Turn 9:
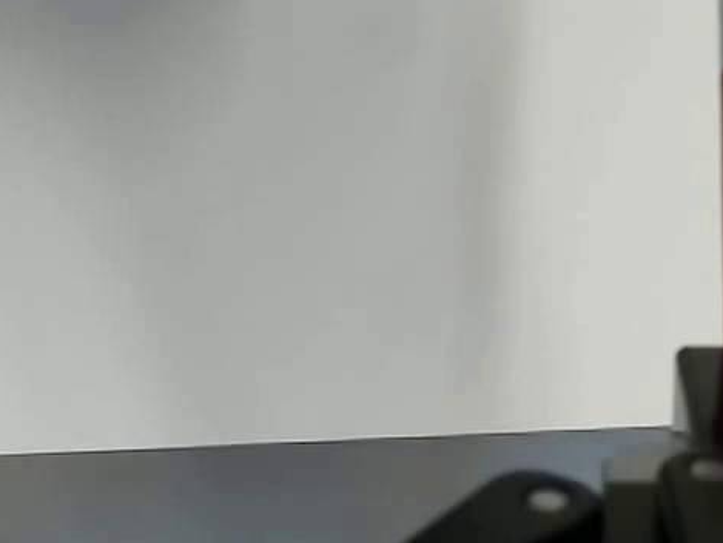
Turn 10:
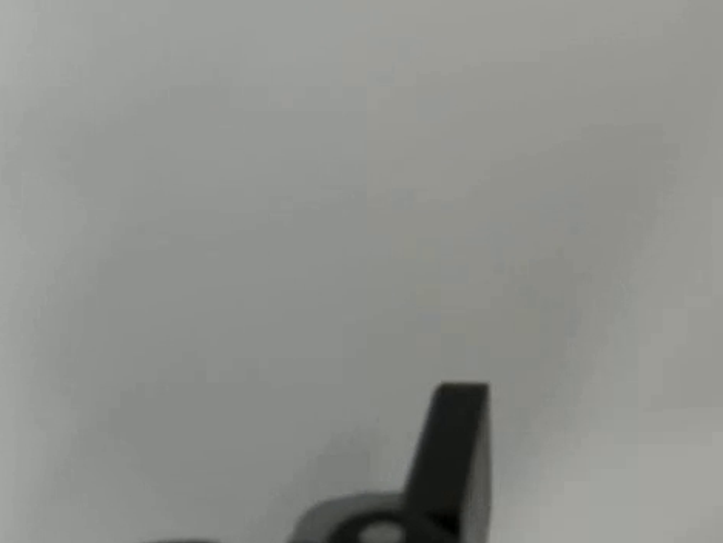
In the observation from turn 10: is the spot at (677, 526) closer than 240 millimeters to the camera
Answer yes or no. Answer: yes
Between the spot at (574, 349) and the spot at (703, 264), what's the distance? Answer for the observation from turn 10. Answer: 26 millimeters
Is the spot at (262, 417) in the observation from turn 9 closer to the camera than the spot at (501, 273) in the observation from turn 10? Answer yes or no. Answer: no
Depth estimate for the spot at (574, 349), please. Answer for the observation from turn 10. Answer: 184 millimeters
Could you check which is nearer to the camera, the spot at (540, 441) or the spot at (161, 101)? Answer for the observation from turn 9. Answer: the spot at (161, 101)
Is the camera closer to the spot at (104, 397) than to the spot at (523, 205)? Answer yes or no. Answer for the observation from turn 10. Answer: no
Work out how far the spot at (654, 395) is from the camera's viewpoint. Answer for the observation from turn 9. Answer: 391 millimeters
